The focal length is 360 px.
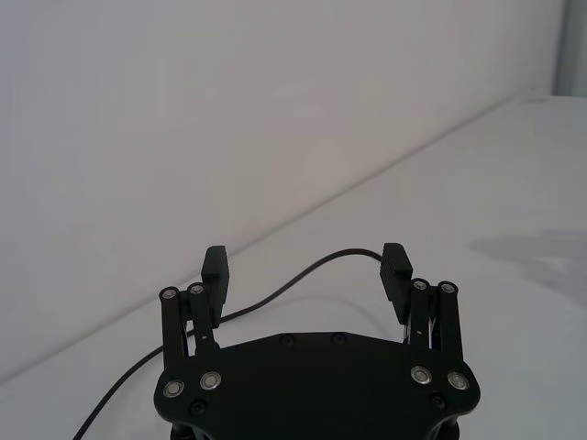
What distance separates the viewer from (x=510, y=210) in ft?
1.360

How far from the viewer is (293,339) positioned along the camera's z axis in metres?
0.116

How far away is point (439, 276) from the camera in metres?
0.356

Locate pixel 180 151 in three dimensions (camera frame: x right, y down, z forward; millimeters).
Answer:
(-123, -76, 394)

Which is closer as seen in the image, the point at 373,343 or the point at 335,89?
the point at 373,343

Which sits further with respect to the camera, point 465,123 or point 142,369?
point 465,123

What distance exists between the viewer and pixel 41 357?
0.386 meters

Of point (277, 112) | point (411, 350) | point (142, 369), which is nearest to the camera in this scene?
point (411, 350)

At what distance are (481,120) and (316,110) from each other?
1.217 feet

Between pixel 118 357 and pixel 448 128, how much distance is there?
608 mm

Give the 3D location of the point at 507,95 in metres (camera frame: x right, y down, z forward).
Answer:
(0.421, -0.247, 0.700)

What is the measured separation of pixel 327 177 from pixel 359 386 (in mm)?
434

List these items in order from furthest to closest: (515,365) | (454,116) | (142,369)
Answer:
(454,116) → (142,369) → (515,365)

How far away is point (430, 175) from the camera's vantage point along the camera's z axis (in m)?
0.541

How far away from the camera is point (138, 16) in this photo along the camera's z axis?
1.092 ft

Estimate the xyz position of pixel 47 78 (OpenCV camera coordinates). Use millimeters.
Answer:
(-215, -125, 312)

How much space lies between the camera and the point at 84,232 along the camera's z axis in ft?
1.209

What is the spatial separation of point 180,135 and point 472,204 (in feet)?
1.170

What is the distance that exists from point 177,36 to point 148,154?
12.2cm

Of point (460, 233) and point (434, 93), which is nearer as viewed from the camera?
point (460, 233)

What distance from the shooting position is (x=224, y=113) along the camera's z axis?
16.02 inches

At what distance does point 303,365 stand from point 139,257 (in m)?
0.349

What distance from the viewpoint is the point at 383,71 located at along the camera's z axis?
1.672 ft
